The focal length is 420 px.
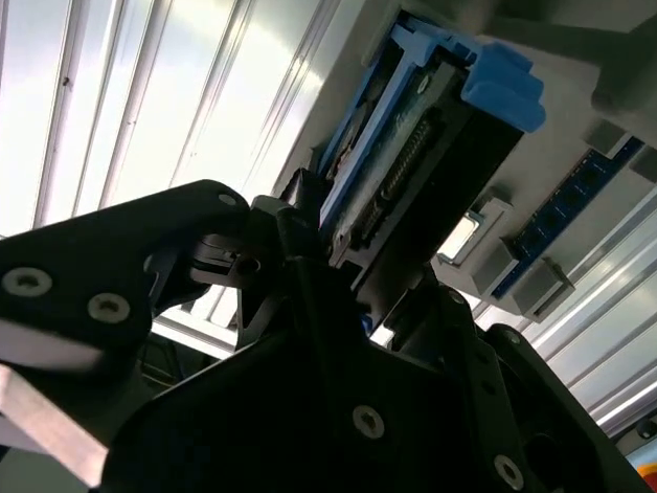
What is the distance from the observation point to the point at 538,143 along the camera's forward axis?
0.243 m

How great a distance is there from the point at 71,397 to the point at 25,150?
0.277 m

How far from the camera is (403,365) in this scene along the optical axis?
87 millimetres

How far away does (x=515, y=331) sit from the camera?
0.391 feet

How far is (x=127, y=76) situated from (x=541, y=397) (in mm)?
261

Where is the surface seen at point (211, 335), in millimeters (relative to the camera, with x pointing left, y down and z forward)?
(98, 75, 348)

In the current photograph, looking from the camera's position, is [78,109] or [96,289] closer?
[96,289]

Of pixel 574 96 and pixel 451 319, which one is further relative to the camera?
pixel 574 96

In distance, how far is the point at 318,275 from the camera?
3.64 inches

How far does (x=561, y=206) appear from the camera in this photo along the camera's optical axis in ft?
0.818

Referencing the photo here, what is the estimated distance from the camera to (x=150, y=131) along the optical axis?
0.849ft

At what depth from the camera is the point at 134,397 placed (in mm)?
65

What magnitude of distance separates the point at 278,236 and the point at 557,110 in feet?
0.666

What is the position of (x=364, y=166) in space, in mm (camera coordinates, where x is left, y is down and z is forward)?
(-12, -25, 133)

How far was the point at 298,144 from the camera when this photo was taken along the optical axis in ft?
0.840

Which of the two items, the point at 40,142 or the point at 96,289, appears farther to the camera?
the point at 40,142

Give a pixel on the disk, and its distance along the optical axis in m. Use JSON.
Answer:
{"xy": [412, 150], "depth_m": 0.101}

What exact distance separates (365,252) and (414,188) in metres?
0.022
